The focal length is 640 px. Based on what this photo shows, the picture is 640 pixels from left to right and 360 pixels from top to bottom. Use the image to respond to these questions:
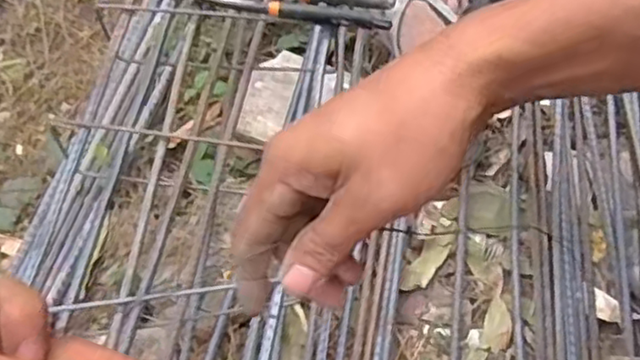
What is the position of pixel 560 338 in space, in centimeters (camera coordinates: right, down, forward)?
(25.2, 16.6, 64.2)

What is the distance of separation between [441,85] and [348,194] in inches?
2.32

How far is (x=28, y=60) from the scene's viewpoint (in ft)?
3.003

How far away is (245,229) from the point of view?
0.302 m

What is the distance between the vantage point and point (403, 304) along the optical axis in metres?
0.709

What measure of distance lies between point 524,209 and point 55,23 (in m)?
0.671

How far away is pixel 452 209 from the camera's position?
2.401ft

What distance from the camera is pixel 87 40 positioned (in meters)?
0.914

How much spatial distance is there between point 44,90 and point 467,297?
1.985 ft

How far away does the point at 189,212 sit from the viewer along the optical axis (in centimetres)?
75.3

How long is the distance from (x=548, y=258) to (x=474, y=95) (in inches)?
18.69

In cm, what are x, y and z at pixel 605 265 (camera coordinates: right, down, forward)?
(31.6, 9.4, 67.5)

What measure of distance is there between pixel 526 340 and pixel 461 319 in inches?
2.85

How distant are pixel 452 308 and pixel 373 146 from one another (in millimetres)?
475

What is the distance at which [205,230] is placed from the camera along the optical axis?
0.727 meters

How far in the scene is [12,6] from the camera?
0.951 meters

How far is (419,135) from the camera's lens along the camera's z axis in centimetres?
26.1

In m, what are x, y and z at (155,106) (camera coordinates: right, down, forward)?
(-0.198, -0.088, 0.823)
